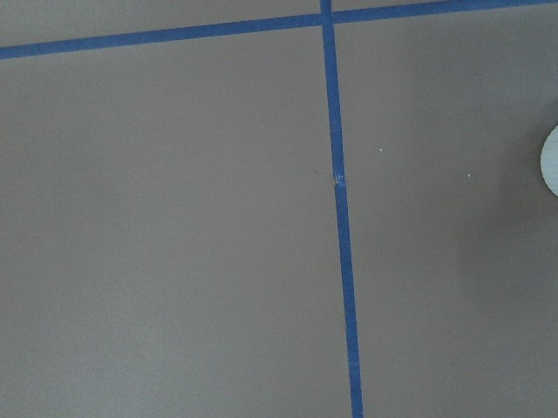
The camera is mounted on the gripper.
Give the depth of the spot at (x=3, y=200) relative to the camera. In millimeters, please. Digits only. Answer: 361
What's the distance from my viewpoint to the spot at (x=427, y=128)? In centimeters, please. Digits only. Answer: 34.7
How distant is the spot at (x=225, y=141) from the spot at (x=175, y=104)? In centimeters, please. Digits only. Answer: 5.3
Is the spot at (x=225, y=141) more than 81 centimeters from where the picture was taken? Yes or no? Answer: No
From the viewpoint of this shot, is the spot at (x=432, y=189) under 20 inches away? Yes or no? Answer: Yes
